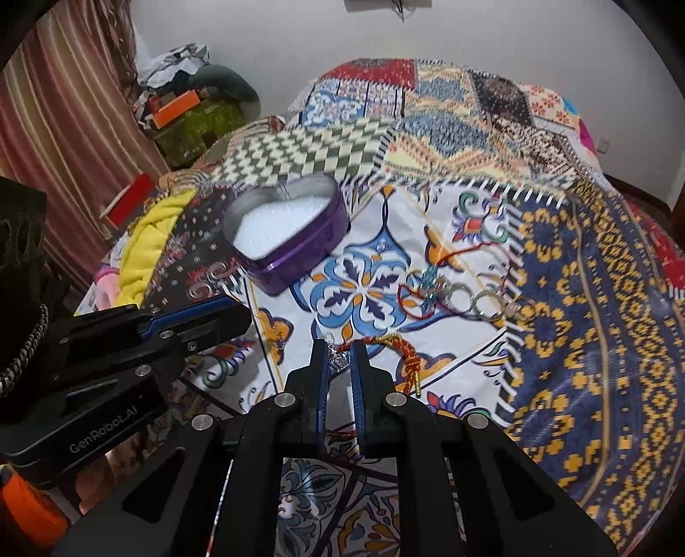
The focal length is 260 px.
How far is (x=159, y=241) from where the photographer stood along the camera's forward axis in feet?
1.261

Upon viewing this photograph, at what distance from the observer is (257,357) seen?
0.154m

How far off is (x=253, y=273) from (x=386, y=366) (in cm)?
10.2

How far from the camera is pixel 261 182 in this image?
0.279 meters

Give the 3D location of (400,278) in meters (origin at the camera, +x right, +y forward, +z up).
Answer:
(0.044, 0.171, 0.003)

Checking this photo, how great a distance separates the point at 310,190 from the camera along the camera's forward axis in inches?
8.45

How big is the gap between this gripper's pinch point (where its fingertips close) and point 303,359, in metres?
0.030

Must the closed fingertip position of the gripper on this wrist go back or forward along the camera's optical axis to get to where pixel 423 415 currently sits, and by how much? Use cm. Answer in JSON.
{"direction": "back", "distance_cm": 6.0}

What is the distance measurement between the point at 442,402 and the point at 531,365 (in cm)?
6.2

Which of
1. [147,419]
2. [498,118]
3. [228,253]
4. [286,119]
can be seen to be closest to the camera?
[147,419]

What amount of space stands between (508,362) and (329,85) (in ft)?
2.039

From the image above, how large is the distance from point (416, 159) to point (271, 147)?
0.613ft

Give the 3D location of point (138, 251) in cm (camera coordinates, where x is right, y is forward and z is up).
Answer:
(-34.9, 37.7, 5.8)

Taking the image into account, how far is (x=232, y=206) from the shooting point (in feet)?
0.703

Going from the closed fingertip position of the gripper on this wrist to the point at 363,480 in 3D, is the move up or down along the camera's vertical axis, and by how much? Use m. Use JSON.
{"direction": "down", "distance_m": 0.059}

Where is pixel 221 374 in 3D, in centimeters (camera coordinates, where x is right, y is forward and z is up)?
(-7.0, 14.6, -5.6)

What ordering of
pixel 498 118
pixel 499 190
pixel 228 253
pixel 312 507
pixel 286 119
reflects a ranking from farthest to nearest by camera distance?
1. pixel 286 119
2. pixel 498 118
3. pixel 228 253
4. pixel 499 190
5. pixel 312 507

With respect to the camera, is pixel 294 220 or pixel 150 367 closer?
pixel 150 367

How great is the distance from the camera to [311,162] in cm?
25.9

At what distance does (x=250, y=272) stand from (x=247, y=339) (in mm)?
46

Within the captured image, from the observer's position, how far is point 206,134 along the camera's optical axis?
3.322 ft

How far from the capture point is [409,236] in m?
0.182

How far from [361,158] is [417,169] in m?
0.052

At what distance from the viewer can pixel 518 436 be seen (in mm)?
91

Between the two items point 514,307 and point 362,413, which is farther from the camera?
point 514,307

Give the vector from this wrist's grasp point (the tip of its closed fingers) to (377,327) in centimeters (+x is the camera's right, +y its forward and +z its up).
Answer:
(2.4, 2.1, 1.1)

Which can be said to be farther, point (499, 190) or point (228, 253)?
point (228, 253)
